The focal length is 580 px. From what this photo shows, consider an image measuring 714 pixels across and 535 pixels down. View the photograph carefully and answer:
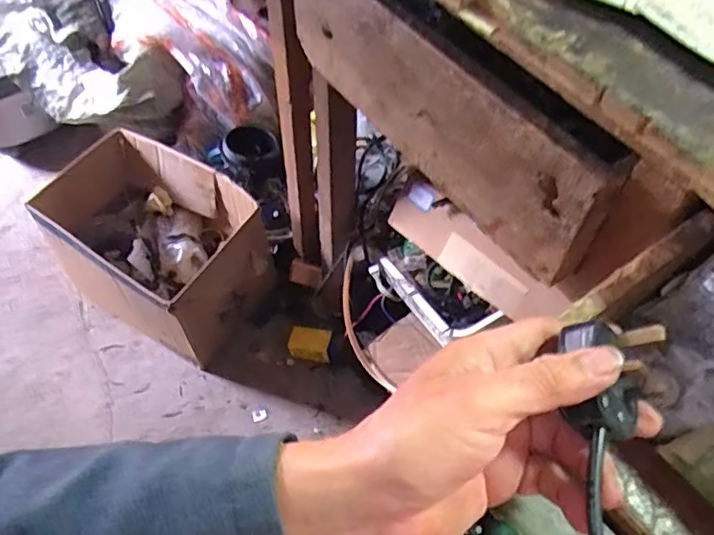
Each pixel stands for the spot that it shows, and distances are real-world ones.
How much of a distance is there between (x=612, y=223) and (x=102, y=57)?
121.5 cm

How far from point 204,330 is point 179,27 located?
0.629 meters

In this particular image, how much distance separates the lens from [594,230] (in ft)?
1.496

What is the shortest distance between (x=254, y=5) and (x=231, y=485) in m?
1.395

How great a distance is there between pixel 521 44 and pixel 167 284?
0.878 metres

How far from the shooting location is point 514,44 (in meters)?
0.368

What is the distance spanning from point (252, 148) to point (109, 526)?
1096 millimetres

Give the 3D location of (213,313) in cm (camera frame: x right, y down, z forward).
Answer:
(-27.0, 8.7, 109.1)

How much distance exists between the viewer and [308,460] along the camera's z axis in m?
0.250

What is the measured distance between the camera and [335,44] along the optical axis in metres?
0.608

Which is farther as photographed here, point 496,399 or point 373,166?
point 373,166

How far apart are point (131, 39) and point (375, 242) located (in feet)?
2.369

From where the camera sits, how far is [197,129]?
134.6cm

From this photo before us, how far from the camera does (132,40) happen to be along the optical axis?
1256 millimetres

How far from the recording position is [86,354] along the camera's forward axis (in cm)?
110.9

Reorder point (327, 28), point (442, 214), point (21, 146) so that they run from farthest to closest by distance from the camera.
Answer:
1. point (21, 146)
2. point (442, 214)
3. point (327, 28)

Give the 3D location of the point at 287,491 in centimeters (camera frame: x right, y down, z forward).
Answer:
(-3.0, 9.5, 24.4)

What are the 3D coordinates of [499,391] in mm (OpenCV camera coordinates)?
(59, 51, 238)

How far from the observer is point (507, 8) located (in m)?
0.379

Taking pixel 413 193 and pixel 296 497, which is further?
pixel 413 193

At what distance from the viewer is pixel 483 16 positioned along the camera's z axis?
38.9 centimetres

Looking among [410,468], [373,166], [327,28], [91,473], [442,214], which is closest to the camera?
[410,468]

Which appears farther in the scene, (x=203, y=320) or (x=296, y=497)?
(x=203, y=320)
